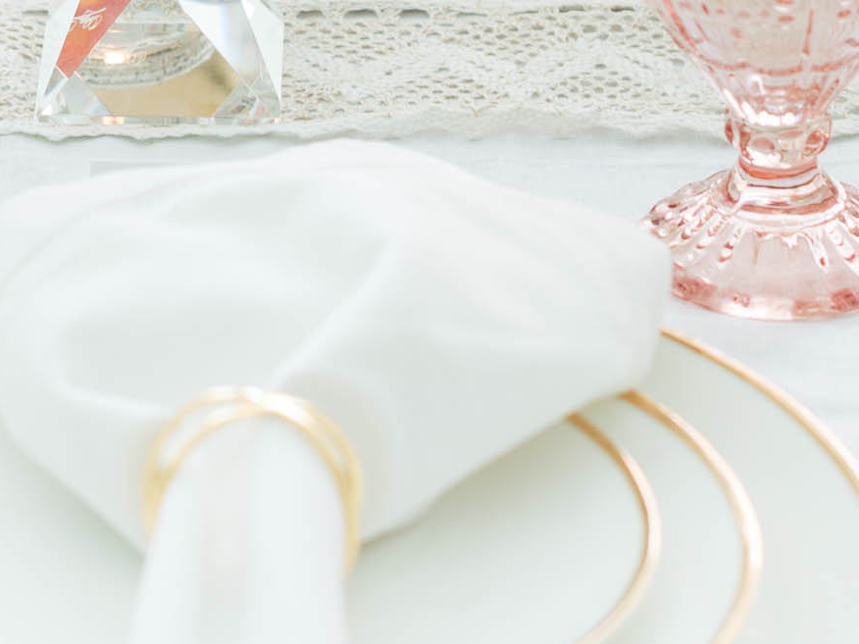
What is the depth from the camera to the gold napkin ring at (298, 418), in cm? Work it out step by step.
Opposite edges: (144, 480), (362, 481)
Real size across the line of sight ≈ 4.8 cm
Apparent size = √((362 − 144)² + (481 − 480)²) = 218 px
Focal length ≈ 4540 px
Distance from the camera = focal length × real size / apparent size = 4540 × 4.8 / 218 = 100.0 cm
